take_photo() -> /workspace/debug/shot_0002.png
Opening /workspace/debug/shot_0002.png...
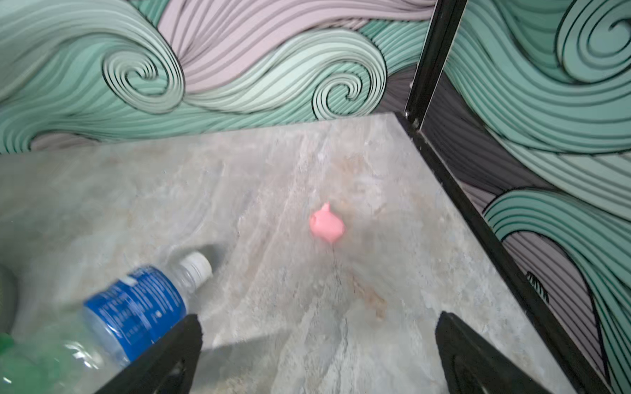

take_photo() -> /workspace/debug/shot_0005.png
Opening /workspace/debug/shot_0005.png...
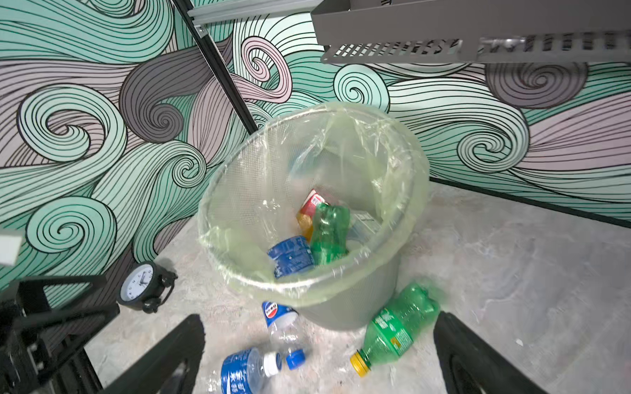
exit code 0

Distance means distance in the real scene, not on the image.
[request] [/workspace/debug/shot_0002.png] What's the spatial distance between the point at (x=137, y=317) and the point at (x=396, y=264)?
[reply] Approximately 24.0 centimetres
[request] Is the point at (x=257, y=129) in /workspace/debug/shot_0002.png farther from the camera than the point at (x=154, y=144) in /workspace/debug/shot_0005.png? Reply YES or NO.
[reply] NO
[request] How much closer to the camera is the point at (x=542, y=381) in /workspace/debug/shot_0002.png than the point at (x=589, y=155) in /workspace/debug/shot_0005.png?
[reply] 18.7 centimetres
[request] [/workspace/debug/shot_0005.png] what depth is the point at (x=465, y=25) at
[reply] Approximately 22.6 centimetres
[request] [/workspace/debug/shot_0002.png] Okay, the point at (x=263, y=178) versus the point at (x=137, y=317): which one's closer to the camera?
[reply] The point at (x=137, y=317)
